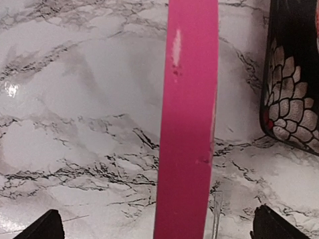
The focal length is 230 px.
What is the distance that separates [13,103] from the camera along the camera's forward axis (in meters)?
0.173

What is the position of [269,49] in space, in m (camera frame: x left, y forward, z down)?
(-0.081, 0.150, -0.051)

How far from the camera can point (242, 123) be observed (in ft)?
0.572

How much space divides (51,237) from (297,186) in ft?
0.621

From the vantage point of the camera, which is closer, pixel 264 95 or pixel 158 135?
pixel 264 95

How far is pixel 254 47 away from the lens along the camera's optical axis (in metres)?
0.178

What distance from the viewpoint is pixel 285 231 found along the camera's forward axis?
71mm

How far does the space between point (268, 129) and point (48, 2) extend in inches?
8.42

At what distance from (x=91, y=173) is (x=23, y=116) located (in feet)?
0.254

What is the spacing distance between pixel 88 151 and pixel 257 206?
144mm

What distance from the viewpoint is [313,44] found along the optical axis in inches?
6.69

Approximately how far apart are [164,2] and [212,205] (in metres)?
0.172

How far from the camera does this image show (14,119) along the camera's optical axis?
172mm

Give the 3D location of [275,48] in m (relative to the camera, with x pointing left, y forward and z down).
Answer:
(-0.089, 0.156, -0.054)

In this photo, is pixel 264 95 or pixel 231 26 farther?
pixel 231 26

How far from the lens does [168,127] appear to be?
0.095 meters

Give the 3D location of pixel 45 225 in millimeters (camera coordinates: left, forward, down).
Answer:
(46, 79, 43)

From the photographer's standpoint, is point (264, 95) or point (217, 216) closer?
point (264, 95)

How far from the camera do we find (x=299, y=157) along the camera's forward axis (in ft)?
0.569

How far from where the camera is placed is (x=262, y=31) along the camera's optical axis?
17.9cm

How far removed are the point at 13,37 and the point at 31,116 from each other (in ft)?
0.264
